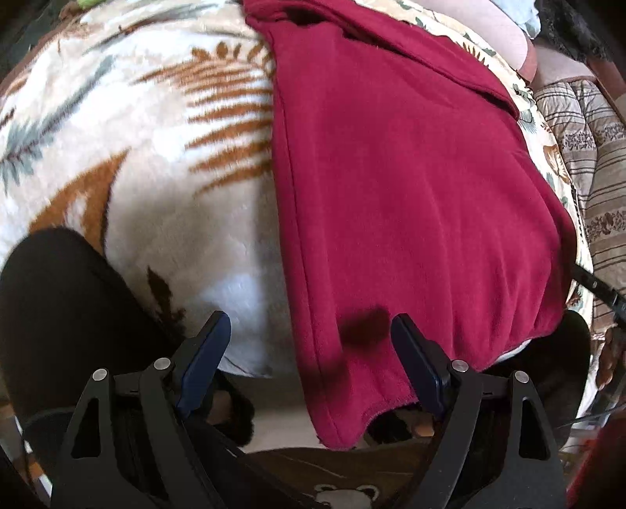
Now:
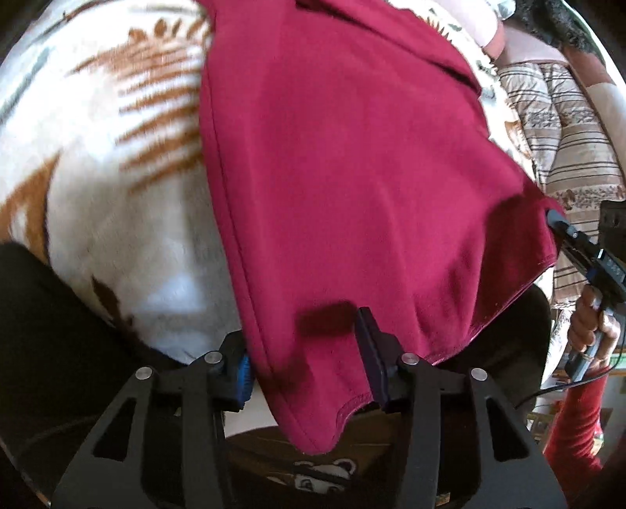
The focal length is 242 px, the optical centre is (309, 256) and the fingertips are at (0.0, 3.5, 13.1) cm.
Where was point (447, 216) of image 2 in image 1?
[493, 236]
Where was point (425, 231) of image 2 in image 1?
[469, 248]
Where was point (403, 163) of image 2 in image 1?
[450, 183]
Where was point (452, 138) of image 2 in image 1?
[495, 161]
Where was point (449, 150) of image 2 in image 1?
[492, 173]
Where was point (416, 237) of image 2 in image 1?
[461, 254]
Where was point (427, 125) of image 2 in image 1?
[471, 149]
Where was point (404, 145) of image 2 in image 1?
[451, 166]
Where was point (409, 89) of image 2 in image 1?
[453, 113]
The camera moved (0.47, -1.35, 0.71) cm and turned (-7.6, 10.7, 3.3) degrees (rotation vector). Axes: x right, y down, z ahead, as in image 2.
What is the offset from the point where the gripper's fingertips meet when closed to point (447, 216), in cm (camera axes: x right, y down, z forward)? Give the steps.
In image 1: (493, 236)
Lens distortion: too large to triangulate
Estimated depth ≈ 15.6 cm
Right of the camera ≈ 10.2 cm
Down from the camera ≈ -3.0 cm
Offset = (right, down, depth) - fingertips = (10.2, -3.0, 15.6) - (0.0, 3.5, 13.1) = (10.2, -6.5, 2.5) cm
Between the fingers? no
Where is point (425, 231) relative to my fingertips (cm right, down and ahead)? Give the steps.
In image 1: (469, 248)
Lens distortion: large, but it has little effect on this depth
Without the rotation = (469, 248) rotated by (7.6, -10.7, -3.3) degrees = (411, 211)
Shift in y = 211 - 231 = -20 px
Pixels from centre = 211 - 256 = -45 px
Depth = (focal length * move down - pixels from centre * move ahead) / shift = (242 * (-1.35) - (-45) * 0.71) / (-20) = (-326.7 - (-31.95)) / (-20) = -294.75 / (-20) = 14.7 cm
Right of the camera ≈ 7.6 cm
Down from the camera ≈ -1.7 cm
Offset = (right, down, depth) - fingertips = (7.6, -1.7, 14.7) - (0.0, 3.5, 13.1) = (7.6, -5.2, 1.6) cm
Between the fingers? no
